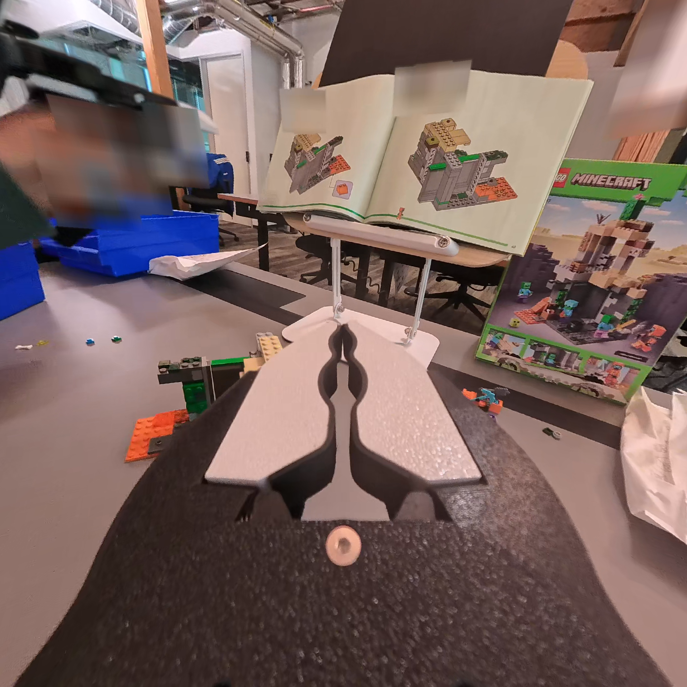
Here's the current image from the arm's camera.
Prompt: What's farther from the viewpoint: point x=671, y=184 or point x=637, y=319? Tell me briefly.
Response: That would be point x=637, y=319.

Prompt: Between point x=244, y=160 and point x=19, y=112, which is nearer the lens? Tell me briefly.
Response: Going with point x=19, y=112.

Prompt: Depth of point x=577, y=163 from the viewer? (Unit: inches) Tell me briefly.
Response: Looks like 12.8 in.

